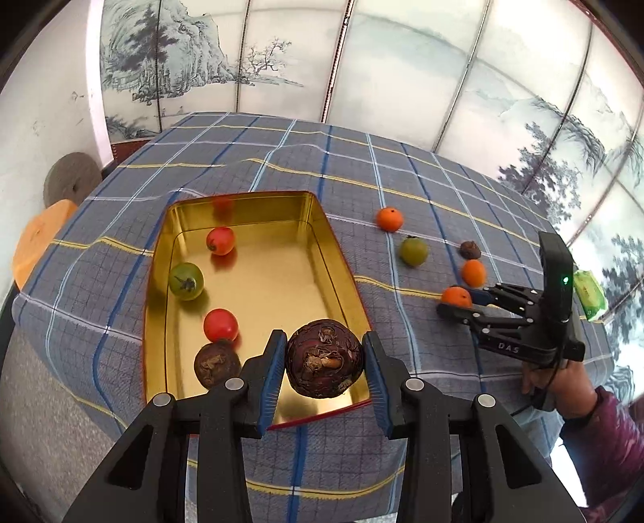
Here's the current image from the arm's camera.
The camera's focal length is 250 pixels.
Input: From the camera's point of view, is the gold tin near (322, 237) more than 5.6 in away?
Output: yes
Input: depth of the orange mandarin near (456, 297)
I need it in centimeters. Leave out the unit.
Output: 24.7
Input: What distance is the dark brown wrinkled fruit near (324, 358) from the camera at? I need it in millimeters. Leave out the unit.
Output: 103
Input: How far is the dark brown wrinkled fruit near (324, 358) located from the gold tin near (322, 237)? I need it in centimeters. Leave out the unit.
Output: 18.6
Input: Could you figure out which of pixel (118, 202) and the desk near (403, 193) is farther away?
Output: desk near (403, 193)
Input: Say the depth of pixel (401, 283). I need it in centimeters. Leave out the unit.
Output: 28.6
